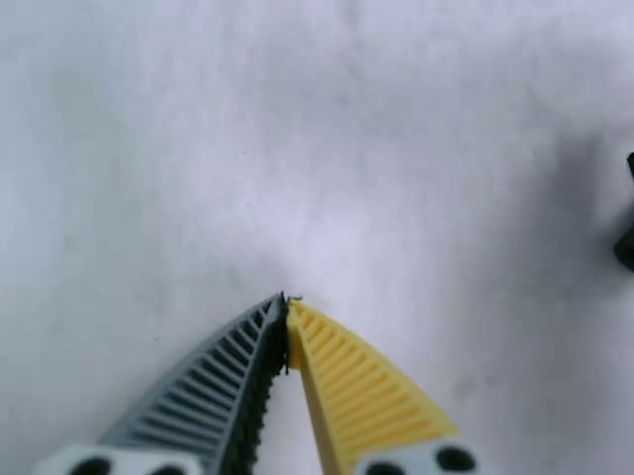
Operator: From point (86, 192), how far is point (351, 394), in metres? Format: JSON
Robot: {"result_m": 0.114}
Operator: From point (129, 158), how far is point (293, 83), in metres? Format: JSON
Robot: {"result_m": 0.060}
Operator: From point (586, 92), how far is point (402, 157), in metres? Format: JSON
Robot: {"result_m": 0.060}
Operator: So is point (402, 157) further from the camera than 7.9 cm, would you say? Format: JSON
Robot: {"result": true}
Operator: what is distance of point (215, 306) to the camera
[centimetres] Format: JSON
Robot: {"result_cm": 14.1}
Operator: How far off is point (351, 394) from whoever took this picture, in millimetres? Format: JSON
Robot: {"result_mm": 87}
